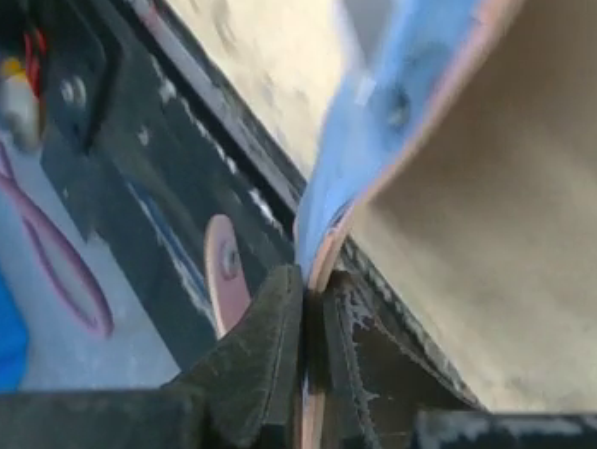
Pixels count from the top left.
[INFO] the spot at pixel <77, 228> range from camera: 0.417 meters
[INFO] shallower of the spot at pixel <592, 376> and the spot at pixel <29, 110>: the spot at pixel <592, 376>
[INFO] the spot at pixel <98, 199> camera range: 0.390 meters
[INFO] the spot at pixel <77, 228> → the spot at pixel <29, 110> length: 0.078 meters
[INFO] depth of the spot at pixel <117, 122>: 0.362 meters
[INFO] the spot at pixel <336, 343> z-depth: 0.101 meters
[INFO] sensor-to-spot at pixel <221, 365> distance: 0.093 meters
